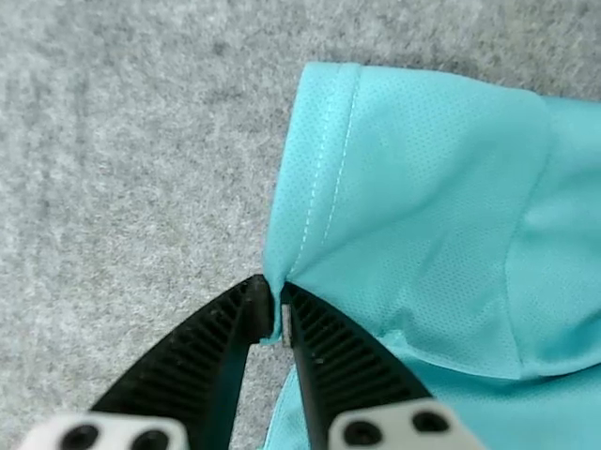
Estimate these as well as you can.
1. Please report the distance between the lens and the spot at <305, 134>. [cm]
Maybe 12.3 cm.
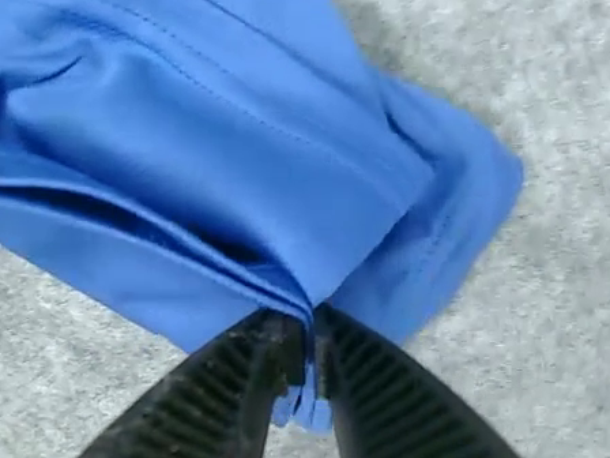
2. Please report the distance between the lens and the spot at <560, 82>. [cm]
Maybe 17.5 cm.
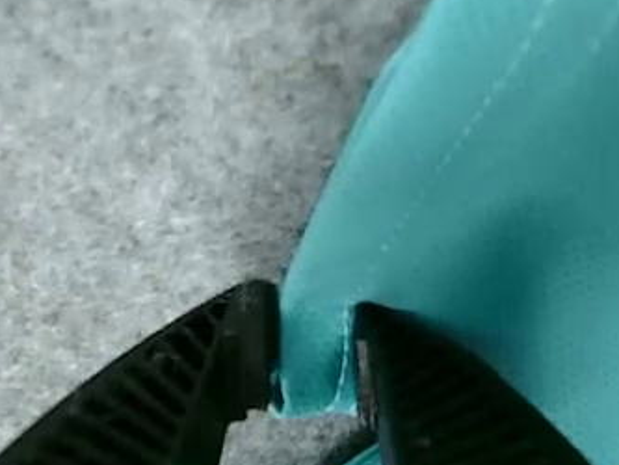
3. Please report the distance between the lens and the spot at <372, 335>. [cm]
Maybe 12.1 cm.
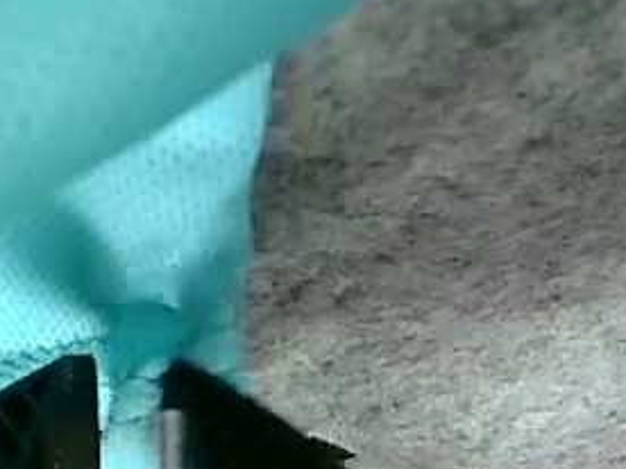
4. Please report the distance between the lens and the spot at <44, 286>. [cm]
Maybe 11.4 cm.
